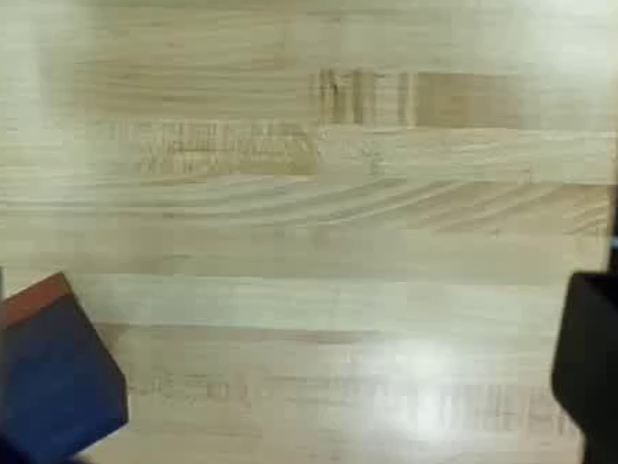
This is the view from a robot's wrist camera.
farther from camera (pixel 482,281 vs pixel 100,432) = Pixel 482,281.
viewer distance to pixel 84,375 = 16.1 inches.
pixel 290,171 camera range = 20.3 inches.
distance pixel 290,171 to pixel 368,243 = 2.2 inches.
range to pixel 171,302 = 20.5 inches.
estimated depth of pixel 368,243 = 20.9 inches.
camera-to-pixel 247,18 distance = 19.4 inches.
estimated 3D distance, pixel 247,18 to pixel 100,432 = 8.2 inches.
